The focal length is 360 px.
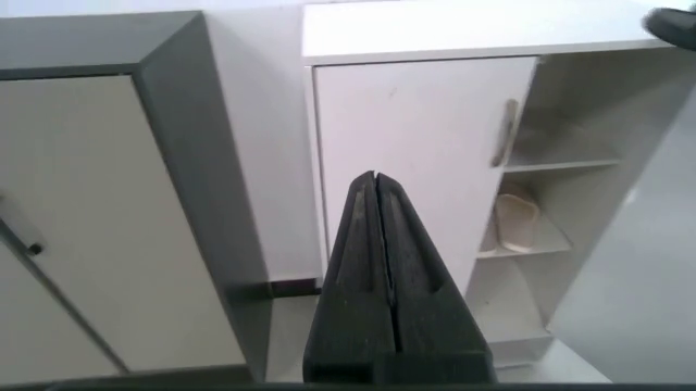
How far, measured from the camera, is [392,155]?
33.2 cm

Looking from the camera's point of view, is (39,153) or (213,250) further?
(213,250)

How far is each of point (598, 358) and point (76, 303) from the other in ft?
2.38

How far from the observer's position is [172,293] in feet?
1.45

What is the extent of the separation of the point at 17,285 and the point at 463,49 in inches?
20.96

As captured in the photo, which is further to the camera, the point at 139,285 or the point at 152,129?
the point at 139,285

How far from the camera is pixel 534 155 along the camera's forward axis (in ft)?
1.41

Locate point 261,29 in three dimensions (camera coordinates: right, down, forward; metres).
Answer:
(-0.105, -0.210, 0.433)

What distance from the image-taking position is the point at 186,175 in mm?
352

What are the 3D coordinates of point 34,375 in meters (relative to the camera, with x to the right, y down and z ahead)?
(-0.469, 0.261, 0.528)

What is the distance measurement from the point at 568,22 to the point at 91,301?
60.7 centimetres

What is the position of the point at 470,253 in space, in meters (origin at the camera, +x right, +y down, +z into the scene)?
(0.150, 0.065, 0.435)

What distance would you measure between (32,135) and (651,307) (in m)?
0.69

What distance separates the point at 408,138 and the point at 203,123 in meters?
0.24

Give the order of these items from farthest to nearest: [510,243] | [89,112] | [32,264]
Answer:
1. [510,243]
2. [32,264]
3. [89,112]

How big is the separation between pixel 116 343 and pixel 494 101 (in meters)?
0.57

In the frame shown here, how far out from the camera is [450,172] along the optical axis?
13.87 inches

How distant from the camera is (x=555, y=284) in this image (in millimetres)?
566

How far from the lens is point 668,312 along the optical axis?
42.9 cm

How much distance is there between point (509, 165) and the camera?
0.41 m

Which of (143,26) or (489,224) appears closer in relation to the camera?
(143,26)

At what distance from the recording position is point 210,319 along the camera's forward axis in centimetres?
48.4

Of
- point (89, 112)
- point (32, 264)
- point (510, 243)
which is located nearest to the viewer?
point (89, 112)
